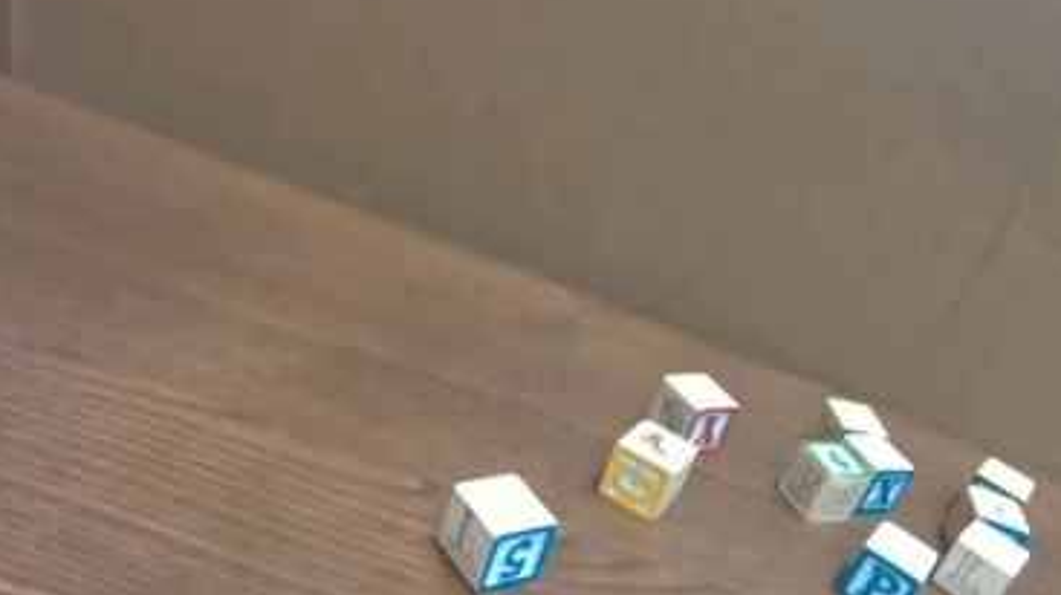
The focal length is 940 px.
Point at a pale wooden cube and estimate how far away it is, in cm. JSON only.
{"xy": [498, 532], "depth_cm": 34.0}
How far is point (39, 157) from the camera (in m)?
0.518
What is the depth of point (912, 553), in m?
0.427
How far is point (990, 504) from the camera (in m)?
0.497
